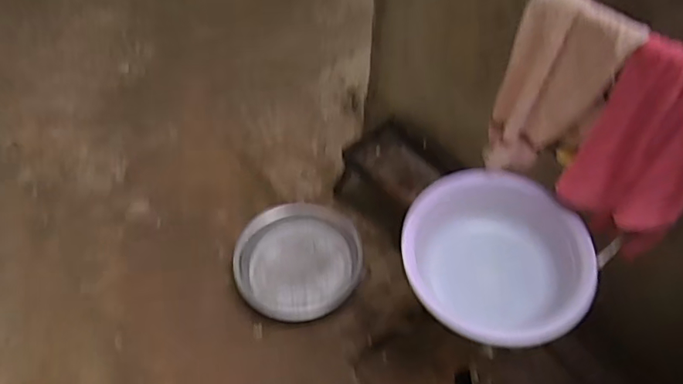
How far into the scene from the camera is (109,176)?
6.521ft

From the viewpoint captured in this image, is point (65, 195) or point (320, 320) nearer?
point (320, 320)

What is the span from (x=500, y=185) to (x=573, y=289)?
0.788 feet

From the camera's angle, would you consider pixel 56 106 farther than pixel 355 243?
Yes

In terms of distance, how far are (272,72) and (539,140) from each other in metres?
1.55

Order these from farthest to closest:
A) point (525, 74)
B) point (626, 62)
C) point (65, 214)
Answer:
point (65, 214), point (525, 74), point (626, 62)

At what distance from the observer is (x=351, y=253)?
1691 millimetres

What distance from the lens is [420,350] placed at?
4.997ft

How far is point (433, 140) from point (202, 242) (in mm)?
835

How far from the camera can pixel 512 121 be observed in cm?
98.1

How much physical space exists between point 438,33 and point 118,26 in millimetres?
1821

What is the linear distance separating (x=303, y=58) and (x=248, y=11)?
16.19 inches

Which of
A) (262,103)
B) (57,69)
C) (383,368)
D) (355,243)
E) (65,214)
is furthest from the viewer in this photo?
(57,69)

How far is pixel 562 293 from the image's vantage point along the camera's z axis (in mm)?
1001

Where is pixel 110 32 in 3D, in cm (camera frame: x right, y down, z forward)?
(-109.2, -75.5, 256.6)

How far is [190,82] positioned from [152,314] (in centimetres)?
103.2

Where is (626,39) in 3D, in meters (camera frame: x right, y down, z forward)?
(0.413, -0.221, 0.754)

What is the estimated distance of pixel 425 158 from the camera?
1651mm

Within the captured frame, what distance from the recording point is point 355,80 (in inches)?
89.47

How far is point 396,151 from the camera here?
5.478 feet

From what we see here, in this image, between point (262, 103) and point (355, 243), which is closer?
point (355, 243)

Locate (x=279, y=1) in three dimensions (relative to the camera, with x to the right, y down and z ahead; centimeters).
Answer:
(-30.8, -94.9, 265.5)

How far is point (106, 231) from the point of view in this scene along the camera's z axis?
1843mm
